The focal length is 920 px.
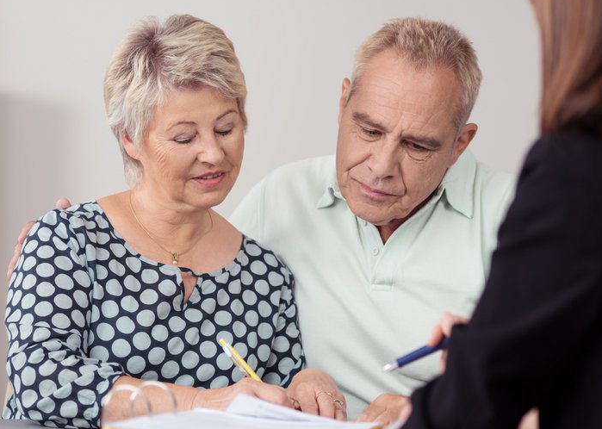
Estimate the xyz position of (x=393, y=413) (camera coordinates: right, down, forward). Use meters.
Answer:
(0.16, 0.34, 1.56)

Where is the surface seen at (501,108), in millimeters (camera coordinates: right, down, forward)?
(932, -494, 4259)

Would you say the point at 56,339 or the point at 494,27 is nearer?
the point at 56,339

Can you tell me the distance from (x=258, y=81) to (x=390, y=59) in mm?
2283

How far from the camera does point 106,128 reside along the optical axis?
4274mm

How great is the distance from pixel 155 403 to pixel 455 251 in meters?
0.83

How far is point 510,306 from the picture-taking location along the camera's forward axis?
2.93ft

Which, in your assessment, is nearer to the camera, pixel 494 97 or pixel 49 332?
pixel 49 332

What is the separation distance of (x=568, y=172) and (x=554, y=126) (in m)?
0.09

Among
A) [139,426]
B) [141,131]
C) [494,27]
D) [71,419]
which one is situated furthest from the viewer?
[494,27]

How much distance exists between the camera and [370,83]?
6.66 ft

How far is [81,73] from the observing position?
4.28 m

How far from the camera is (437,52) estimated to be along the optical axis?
6.63 feet

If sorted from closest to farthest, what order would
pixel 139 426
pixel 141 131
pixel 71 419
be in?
pixel 139 426 < pixel 71 419 < pixel 141 131

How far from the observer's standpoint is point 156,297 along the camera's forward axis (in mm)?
1830

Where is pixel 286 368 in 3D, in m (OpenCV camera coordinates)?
(-0.03, 0.33, 1.97)

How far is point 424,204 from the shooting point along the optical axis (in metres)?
2.14

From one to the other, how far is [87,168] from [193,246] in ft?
7.98

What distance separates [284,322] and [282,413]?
0.72 m

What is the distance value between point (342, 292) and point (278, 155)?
7.42 ft

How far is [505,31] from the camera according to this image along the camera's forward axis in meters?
4.25

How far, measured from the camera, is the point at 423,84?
1.99 m
